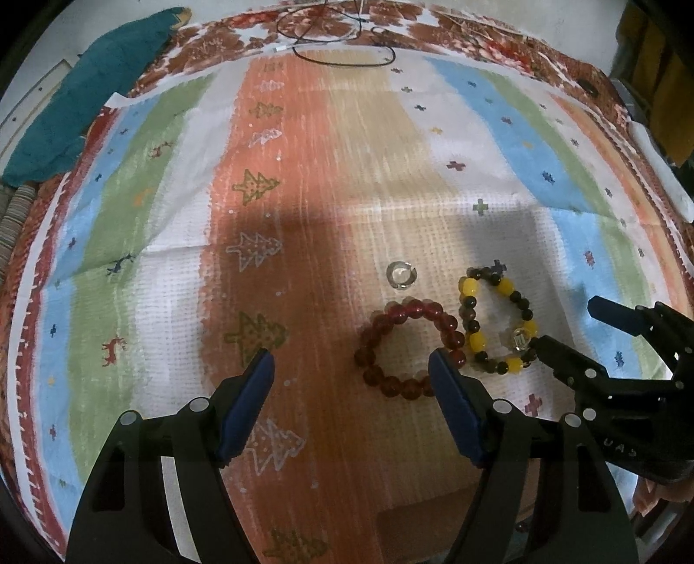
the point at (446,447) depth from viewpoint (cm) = 15
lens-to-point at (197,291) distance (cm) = 17
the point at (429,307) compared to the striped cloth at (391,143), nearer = point at (429,307)
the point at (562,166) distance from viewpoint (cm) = 26
